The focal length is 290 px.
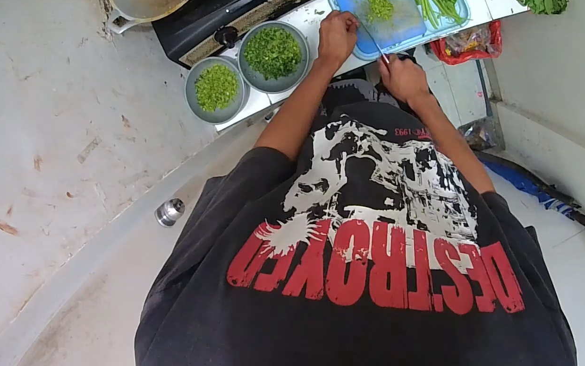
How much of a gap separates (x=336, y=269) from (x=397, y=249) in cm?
5.7

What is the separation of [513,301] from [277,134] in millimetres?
378

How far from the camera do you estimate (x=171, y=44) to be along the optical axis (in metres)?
0.575

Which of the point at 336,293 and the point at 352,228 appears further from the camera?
the point at 352,228

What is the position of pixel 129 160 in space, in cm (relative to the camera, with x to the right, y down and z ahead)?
(-29.5, -3.5, 46.4)

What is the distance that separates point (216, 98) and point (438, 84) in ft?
3.870

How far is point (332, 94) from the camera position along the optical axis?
562 millimetres

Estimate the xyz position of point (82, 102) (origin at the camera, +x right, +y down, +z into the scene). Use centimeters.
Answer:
(-35.7, -12.2, 38.0)

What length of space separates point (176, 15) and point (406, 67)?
0.515 metres

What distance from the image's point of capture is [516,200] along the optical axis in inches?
36.31

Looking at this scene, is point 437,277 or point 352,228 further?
point 352,228

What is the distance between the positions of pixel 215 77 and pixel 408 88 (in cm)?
45.7

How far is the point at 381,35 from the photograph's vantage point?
562 mm

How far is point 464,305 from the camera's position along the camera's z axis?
191 mm

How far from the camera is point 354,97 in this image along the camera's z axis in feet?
1.756

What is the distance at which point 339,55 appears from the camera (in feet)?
1.651

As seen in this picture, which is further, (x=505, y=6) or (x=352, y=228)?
(x=505, y=6)

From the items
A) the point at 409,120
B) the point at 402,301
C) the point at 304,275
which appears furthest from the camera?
the point at 409,120

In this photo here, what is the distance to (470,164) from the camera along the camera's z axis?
400 mm

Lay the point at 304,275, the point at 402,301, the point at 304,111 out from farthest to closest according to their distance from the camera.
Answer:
1. the point at 304,111
2. the point at 304,275
3. the point at 402,301

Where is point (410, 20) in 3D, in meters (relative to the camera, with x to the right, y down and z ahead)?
(0.256, -0.361, 0.536)

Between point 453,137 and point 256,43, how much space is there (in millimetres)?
463

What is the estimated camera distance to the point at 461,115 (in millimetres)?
1339
